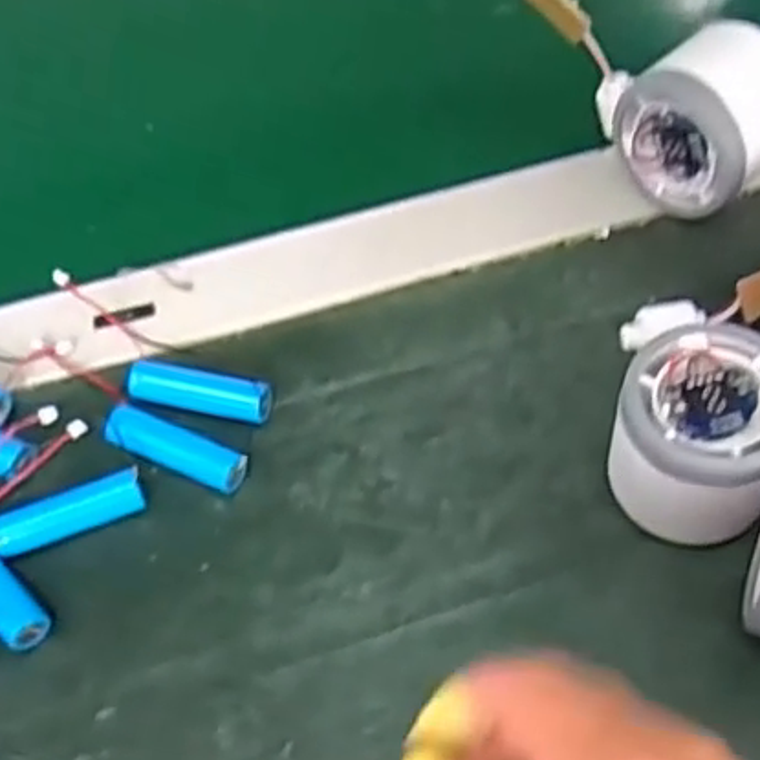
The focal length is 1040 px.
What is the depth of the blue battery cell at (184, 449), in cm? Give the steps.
Opposite edges: (106, 419), (244, 479)
True size ≈ 5.4 cm
Apparent size = √((244 - 106)² + (479 - 419)²) = 150 px
Depth = focal length · true size / apparent size = 1040 · 5.4 / 150 = 37.4 cm
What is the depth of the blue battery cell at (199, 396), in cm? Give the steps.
Opposite edges: (125, 376), (271, 405)
True size ≈ 5.4 cm
Apparent size = √((271 - 125)² + (405 - 376)²) = 149 px
Depth = focal length · true size / apparent size = 1040 · 5.4 / 149 = 37.7 cm
